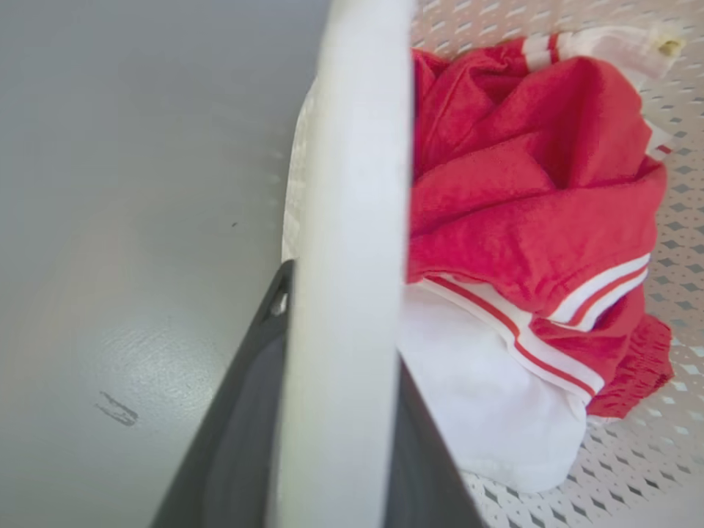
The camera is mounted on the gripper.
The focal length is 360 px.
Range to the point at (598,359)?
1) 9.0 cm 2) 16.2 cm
2) 16.2 cm
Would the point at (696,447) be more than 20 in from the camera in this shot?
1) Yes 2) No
2) No
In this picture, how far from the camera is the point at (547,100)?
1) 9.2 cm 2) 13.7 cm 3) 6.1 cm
2) 13.7 cm
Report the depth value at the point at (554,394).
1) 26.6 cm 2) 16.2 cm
2) 16.2 cm
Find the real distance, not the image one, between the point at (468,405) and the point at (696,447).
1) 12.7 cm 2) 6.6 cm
1) 12.7 cm
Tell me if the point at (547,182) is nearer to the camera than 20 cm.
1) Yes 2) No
1) Yes
